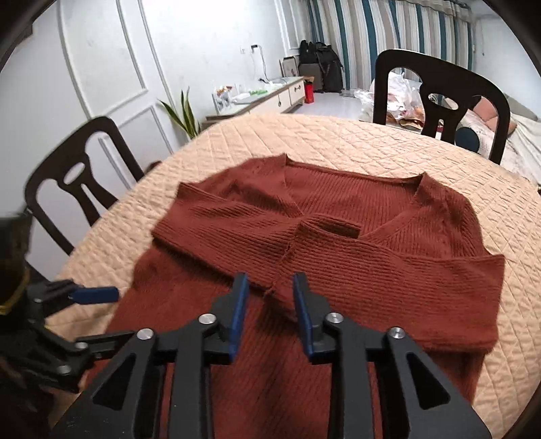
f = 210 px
Please identify which of the point at [340, 111] and the point at [395, 218] is nearest the camera.
point at [395, 218]

Compute the depth of the point at [288, 396] in camera coordinates. Use centimeters.
10.2

Give the depth of the point at [210, 280] relative to the camera. Use centimeters.
16.9

